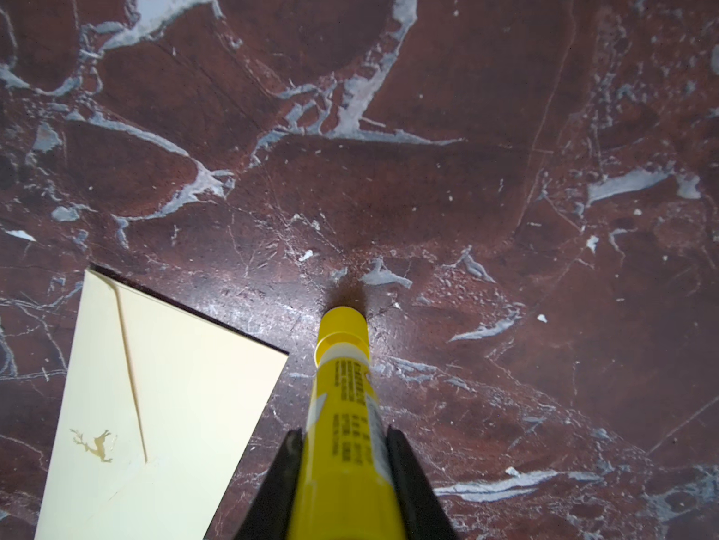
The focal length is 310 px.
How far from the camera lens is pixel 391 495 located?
0.069 metres

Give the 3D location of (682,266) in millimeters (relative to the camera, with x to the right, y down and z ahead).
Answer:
(155, -1, 160)

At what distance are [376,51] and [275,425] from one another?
189mm

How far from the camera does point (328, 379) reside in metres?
0.110

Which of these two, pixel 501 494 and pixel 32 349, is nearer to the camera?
pixel 32 349

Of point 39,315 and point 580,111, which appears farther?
point 39,315

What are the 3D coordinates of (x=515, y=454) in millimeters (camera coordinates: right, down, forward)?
(94, 105, 198)

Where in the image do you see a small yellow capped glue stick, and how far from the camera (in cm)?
(344, 377), 11.1 cm

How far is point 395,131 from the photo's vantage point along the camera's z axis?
0.444 feet

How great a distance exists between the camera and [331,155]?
0.451ft

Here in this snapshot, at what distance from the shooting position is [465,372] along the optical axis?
0.177 metres

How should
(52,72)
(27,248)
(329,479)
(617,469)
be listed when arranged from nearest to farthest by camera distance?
(329,479), (52,72), (27,248), (617,469)

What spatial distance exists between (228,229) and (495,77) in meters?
0.132

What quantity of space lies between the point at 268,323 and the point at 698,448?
0.863 ft

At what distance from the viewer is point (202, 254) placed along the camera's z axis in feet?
0.495

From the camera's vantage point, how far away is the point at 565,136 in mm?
138

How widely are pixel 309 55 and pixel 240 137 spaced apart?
4.3 cm

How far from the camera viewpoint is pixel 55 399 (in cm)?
17.8
